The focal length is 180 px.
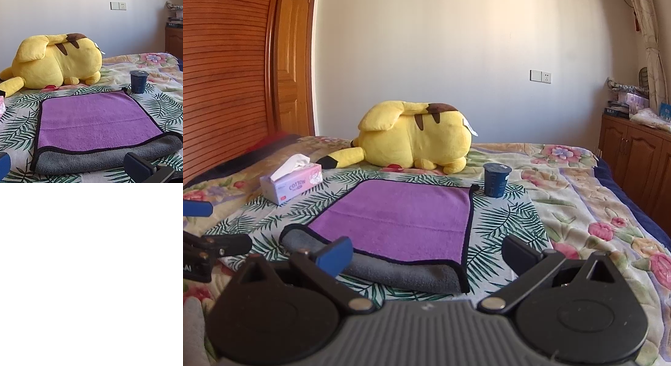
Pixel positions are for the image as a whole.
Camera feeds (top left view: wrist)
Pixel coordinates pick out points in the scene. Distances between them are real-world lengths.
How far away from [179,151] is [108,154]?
0.484ft

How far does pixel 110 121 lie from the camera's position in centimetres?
40.9

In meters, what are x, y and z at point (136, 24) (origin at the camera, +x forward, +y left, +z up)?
(1.711, -0.476, 0.701)

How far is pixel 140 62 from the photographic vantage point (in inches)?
39.55

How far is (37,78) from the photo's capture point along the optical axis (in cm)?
64.3

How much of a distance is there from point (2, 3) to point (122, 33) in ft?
3.918

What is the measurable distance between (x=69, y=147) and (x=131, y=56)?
0.850m

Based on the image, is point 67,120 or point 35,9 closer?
point 67,120

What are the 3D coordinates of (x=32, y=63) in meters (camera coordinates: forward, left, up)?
(0.629, 0.218, 0.108)

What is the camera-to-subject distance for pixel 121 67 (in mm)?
933

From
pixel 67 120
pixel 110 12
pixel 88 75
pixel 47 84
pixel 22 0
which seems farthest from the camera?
pixel 110 12

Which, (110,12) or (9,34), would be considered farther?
(110,12)

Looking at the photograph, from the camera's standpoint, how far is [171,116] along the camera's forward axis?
17.17 inches

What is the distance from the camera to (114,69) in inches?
36.13

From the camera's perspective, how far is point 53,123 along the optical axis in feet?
1.323

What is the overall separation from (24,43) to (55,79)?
7.33 inches

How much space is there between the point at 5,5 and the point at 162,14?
1612 millimetres

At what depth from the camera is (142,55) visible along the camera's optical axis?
1.065 metres

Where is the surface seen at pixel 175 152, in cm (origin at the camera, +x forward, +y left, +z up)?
(30.4, -17.0, -11.3)

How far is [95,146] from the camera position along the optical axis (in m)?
0.326

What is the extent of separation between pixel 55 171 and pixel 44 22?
4.979 ft

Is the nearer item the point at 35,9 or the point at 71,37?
the point at 71,37

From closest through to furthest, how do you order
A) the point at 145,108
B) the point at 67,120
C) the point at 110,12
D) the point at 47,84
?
the point at 67,120
the point at 145,108
the point at 47,84
the point at 110,12
